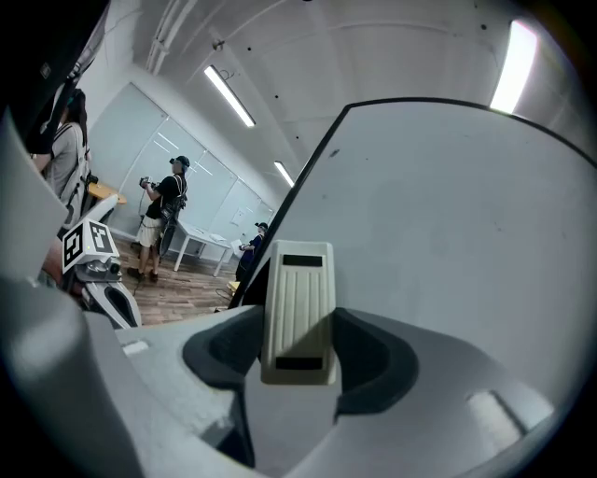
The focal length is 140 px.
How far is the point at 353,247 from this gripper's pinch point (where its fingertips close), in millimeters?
111

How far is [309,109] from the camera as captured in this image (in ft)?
7.733

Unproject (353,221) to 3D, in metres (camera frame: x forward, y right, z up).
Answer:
(0.188, 0.075, 0.024)

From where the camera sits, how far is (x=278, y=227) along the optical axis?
0.248 m

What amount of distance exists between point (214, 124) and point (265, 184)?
8.544ft

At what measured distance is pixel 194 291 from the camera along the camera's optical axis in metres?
2.132

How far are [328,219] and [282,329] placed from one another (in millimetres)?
163

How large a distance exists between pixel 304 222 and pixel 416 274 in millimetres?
171

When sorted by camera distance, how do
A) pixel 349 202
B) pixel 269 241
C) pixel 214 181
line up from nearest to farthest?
pixel 349 202 < pixel 269 241 < pixel 214 181

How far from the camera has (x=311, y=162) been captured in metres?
0.266

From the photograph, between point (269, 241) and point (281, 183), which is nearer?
point (269, 241)

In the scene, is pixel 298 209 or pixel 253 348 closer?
pixel 253 348

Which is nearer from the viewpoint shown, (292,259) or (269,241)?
(292,259)

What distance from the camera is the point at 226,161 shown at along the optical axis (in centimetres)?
346.2

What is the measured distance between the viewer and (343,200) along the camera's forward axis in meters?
0.209

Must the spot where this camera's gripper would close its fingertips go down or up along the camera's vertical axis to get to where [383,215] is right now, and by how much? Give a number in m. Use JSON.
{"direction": "up", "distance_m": 0.084}

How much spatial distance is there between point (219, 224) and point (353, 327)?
188.41 inches

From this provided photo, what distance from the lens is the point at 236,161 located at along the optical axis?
3.713 metres

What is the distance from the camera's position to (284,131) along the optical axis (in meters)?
3.221

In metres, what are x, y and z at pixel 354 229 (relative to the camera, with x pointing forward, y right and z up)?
(0.183, 0.075, 0.013)

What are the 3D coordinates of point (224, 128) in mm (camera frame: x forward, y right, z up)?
(2937, -1995, 2944)

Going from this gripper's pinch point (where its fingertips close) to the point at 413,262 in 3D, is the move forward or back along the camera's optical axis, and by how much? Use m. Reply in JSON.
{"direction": "forward", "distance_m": 0.023}

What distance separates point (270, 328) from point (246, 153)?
4.903m

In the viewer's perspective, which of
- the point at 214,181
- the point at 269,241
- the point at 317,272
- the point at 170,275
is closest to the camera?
the point at 317,272

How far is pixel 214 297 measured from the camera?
2.360 m

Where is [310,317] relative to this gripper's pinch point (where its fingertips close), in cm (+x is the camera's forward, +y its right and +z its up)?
(-1.5, 1.5, -0.3)

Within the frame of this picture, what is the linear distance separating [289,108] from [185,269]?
4.265 meters
